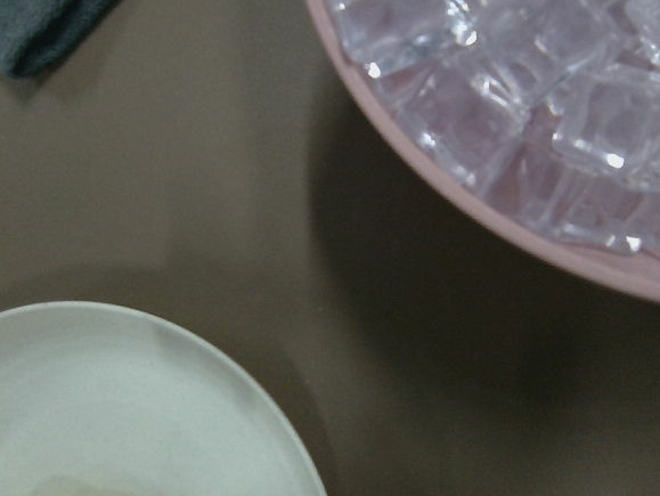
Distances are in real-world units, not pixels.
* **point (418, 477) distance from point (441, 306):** 6.7cm
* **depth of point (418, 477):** 20.6cm
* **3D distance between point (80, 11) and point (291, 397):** 18.9cm
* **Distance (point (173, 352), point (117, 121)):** 10.3cm
